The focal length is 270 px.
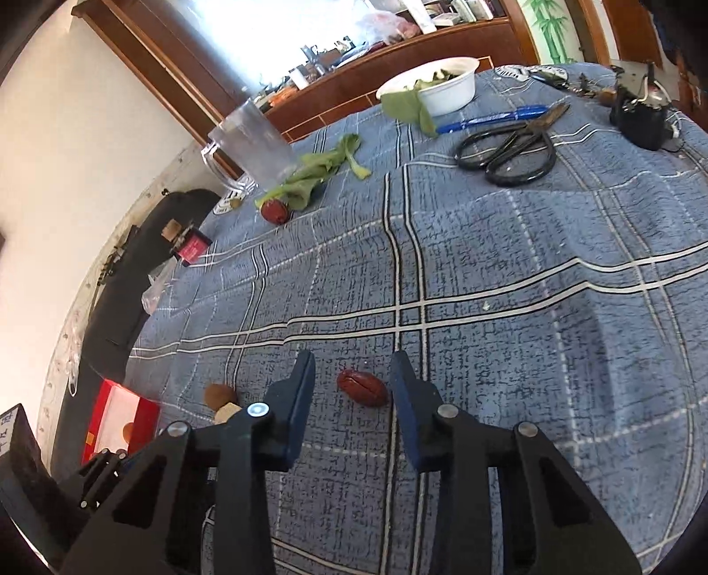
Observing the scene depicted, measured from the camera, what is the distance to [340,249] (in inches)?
8.31

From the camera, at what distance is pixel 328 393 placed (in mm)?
150

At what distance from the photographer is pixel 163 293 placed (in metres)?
0.434

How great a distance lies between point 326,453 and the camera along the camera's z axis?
129mm

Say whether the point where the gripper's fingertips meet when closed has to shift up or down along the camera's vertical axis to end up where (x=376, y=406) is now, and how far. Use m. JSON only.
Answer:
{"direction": "down", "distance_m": 0.021}

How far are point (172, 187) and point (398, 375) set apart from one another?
1638mm

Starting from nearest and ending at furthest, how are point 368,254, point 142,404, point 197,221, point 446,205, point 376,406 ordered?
point 376,406 < point 446,205 < point 368,254 < point 142,404 < point 197,221

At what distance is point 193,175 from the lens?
4.278 feet

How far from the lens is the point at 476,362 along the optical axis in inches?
4.62

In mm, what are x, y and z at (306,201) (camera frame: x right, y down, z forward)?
(-49, -101, 289)

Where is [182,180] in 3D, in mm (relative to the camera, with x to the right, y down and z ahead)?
(-967, -647, 1256)

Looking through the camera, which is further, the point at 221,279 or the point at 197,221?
the point at 197,221

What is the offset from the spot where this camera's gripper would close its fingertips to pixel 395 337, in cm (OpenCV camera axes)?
(2.4, -1.1, 2.1)

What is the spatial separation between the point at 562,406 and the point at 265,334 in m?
0.206

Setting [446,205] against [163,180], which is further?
[163,180]

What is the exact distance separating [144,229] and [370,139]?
1.199 m

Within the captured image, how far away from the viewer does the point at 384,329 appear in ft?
0.513

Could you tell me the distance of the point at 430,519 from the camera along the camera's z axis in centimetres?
8.4

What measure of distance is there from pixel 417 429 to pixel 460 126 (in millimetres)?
282

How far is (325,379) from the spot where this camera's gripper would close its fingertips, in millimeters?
35

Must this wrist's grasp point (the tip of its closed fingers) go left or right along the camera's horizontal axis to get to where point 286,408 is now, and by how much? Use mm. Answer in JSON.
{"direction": "left", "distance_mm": 22}

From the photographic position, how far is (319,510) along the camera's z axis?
109 mm

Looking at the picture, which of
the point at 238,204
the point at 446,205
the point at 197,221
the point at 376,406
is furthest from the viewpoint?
the point at 197,221

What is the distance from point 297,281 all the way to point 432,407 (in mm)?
172

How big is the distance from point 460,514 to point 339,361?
125mm

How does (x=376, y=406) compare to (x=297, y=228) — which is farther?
(x=297, y=228)

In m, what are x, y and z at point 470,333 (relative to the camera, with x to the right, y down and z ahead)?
(0.060, 0.021, 0.127)
